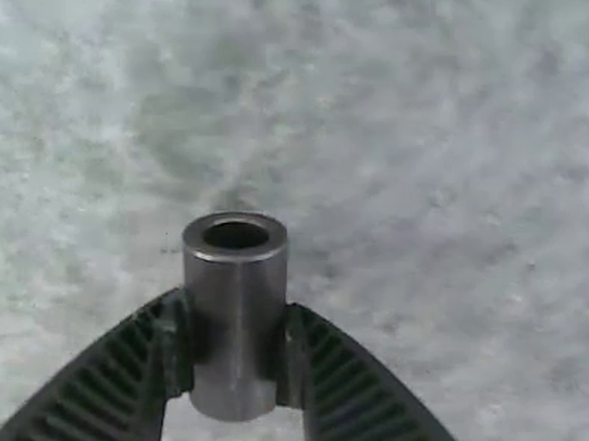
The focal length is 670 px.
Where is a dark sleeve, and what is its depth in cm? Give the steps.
Location: (232, 280)
Edge pixels: (235, 213), (235, 420)
Apparent size = 420 − 213 = 207 px
Actual size ≈ 3.8 cm
Depth = focal length × actual size ÷ apparent size = 670 × 3.8 ÷ 207 = 12.3 cm
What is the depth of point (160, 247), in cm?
13.8
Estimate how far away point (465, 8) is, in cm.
12.8
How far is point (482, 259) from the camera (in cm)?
13.7
